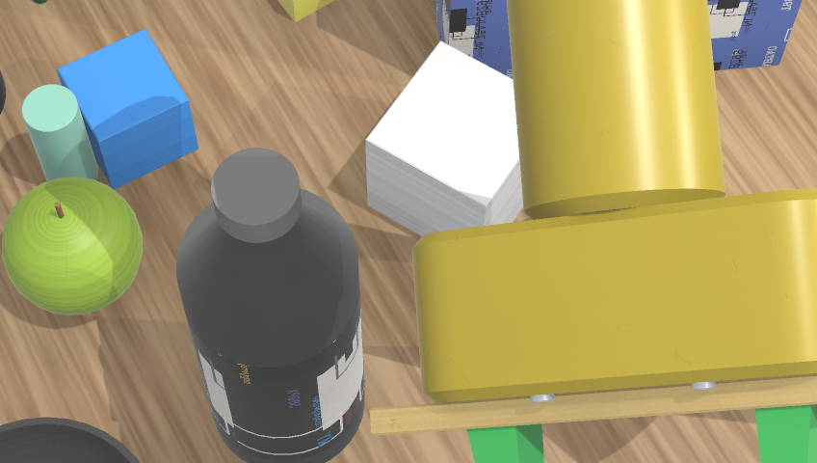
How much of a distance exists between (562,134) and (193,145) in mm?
471

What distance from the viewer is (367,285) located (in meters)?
0.775

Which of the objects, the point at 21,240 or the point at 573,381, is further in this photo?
the point at 21,240

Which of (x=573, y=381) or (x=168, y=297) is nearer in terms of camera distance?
(x=573, y=381)

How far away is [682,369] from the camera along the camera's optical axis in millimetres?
338

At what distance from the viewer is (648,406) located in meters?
0.349

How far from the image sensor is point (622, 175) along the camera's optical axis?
1.128 feet

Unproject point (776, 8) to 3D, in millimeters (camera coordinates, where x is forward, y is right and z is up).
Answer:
(786, 169, 103)

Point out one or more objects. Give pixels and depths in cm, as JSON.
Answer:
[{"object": "bottle", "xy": [275, 313], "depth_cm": 60.7}, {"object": "cube", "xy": [131, 108], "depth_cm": 76.5}]

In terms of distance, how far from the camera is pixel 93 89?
0.770m

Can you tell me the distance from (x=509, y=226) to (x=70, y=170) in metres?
0.455

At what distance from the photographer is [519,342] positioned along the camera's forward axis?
352 millimetres

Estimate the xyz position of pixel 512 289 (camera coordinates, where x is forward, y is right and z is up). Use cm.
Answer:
(35.3, 2.1, -1.2)

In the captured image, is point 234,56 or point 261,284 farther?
point 234,56

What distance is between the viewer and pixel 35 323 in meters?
0.765

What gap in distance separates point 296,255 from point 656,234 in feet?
0.891

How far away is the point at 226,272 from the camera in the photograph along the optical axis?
600 mm

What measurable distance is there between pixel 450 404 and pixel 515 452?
0.017m
